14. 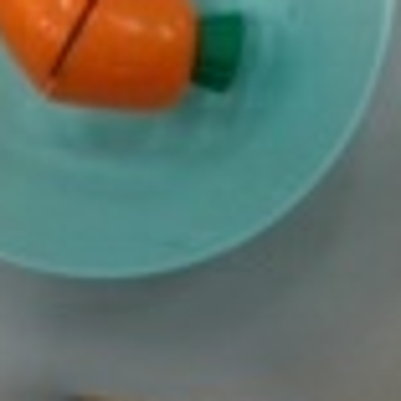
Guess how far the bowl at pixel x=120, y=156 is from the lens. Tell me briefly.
In camera coordinates, the bowl at pixel x=120, y=156 has a depth of 22.1cm.
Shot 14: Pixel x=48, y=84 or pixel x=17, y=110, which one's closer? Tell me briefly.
Between pixel x=17, y=110 and pixel x=48, y=84, the lens is nearest to pixel x=48, y=84.
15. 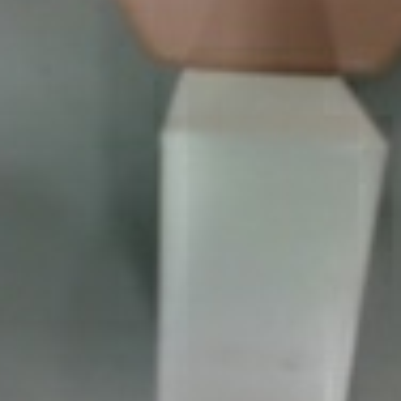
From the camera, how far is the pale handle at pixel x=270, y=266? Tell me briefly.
From the lens, the pale handle at pixel x=270, y=266 is about 5.9cm away.
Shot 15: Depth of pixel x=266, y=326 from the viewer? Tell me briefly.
Pixel x=266, y=326 is at a depth of 6.2cm.
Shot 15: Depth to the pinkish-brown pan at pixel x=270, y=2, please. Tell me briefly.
Seen from the camera, the pinkish-brown pan at pixel x=270, y=2 lies at a depth of 7.4cm.
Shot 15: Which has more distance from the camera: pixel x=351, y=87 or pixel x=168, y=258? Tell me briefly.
Between pixel x=351, y=87 and pixel x=168, y=258, the one that lies farther from the camera is pixel x=351, y=87.
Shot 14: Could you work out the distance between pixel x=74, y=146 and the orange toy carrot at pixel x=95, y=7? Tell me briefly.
A string stretched from pixel x=74, y=146 to the orange toy carrot at pixel x=95, y=7 would measure 4.8cm.
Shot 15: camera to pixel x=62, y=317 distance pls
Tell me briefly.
The distance from the camera to pixel x=62, y=317 is 11.0cm.
